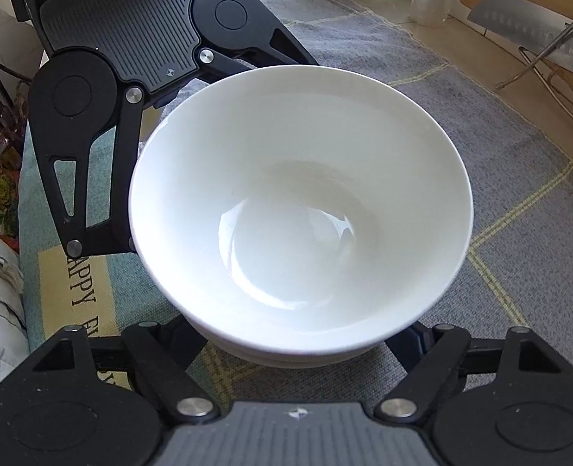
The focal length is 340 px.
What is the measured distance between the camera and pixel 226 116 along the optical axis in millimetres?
120

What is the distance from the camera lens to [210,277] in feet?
0.375

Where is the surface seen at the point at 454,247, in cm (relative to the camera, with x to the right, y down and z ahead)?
(4.8, 0.4, 9.0)

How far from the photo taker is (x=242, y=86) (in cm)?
11.8

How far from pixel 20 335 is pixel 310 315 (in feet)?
0.579

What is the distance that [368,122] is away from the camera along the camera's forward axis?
12.2 cm

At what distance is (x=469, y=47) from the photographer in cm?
32.4

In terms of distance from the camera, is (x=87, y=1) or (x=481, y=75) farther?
(x=481, y=75)

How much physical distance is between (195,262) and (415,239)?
7.4cm

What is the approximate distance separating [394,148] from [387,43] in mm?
260

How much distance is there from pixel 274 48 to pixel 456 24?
35.7cm

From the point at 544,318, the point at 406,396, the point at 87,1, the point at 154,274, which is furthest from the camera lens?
the point at 544,318

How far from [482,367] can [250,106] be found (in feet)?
0.383

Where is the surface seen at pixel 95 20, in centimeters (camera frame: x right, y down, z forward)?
(-8.4, -9.1, 11.1)

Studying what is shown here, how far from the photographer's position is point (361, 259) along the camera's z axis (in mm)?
124

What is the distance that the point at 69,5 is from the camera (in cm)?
10.2

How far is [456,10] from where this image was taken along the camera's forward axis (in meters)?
0.361

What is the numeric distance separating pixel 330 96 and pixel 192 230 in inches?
2.77

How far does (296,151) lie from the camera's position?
0.439 ft

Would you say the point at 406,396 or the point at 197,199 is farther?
the point at 197,199

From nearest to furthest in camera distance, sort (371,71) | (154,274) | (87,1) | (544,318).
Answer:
(154,274) < (87,1) < (544,318) < (371,71)

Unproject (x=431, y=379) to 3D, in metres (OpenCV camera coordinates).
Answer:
(0.031, 0.032, 0.065)

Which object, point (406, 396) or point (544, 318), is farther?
point (544, 318)
